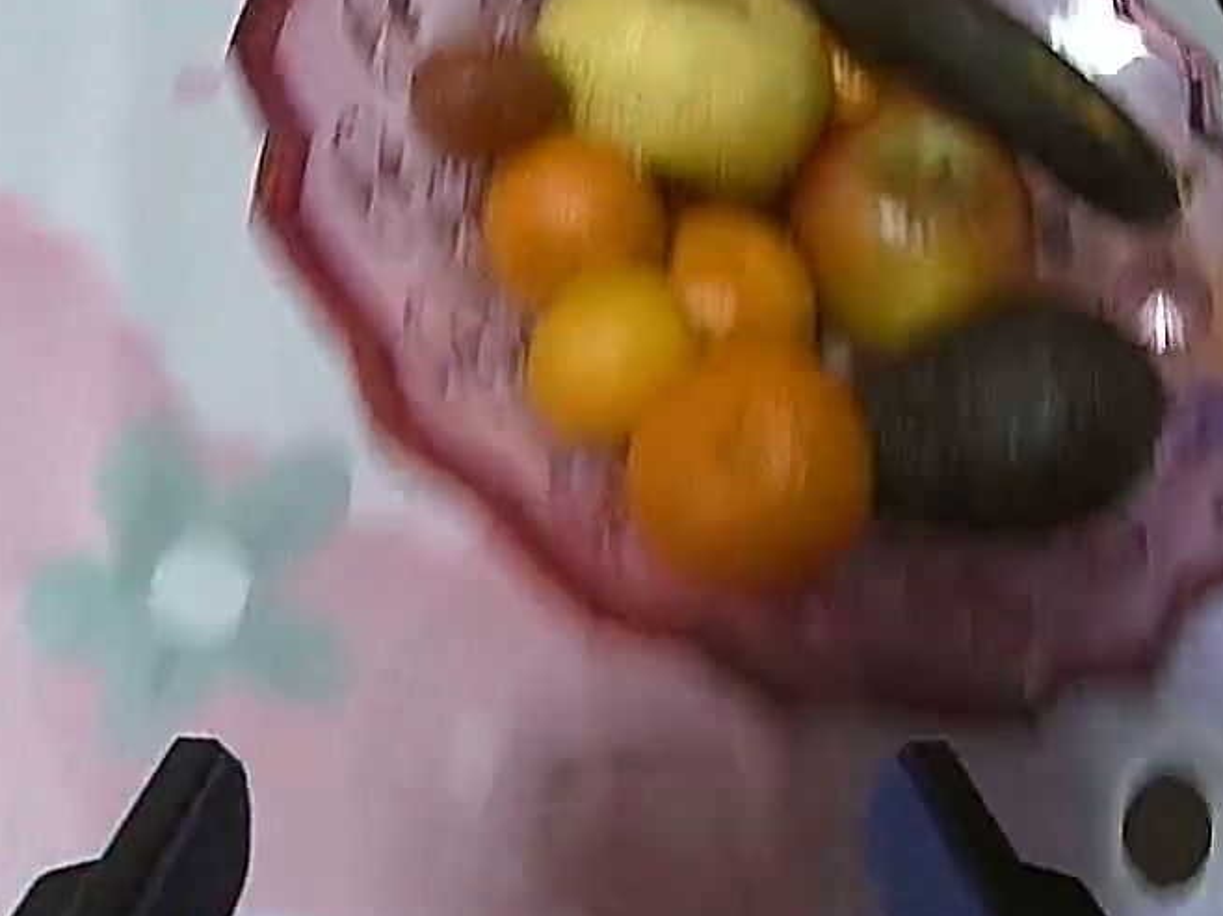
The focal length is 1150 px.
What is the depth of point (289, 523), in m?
0.248
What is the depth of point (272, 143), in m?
0.197
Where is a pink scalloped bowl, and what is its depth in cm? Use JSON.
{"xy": [365, 251], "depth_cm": 20.8}
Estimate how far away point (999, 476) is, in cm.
22.5
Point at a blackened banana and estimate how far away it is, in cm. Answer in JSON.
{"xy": [980, 69], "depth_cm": 24.2}
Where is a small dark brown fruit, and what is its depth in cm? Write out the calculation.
Position in the image: (486, 95)
Opposite edges: (421, 130), (542, 61)
Apparent size = √((542 − 421)² + (130 − 61)²) = 139 px
Physical size ≈ 3.1 cm
Depth = focal length × physical size / apparent size = 1150 × 3.1 / 139 = 25.6 cm
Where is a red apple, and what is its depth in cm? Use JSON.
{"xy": [913, 225], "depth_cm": 25.0}
